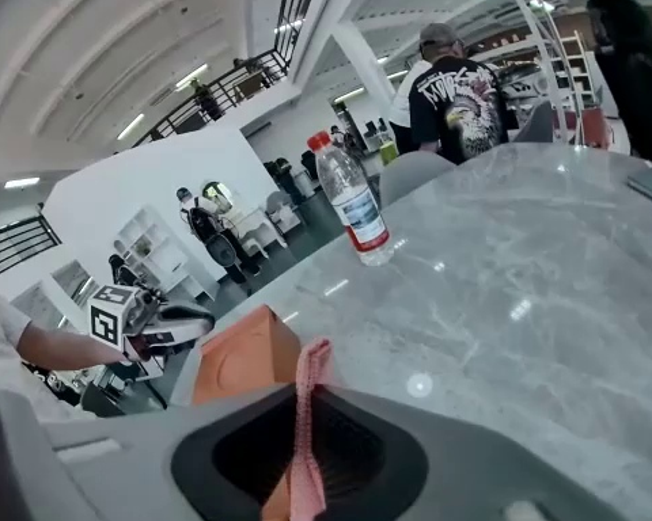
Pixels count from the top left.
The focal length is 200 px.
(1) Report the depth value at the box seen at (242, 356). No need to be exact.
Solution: It's about 22 centimeters away.
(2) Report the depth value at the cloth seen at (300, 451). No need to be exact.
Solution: It's about 8 centimeters away.
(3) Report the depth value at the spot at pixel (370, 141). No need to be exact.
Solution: It's about 453 centimeters away.
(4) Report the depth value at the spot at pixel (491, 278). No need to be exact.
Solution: It's about 22 centimeters away.
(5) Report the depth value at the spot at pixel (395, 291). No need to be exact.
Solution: It's about 29 centimeters away.
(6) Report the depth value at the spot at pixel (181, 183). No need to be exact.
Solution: It's about 274 centimeters away.
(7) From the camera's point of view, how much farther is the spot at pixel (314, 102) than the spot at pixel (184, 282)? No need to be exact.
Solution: Just about 113 centimeters.
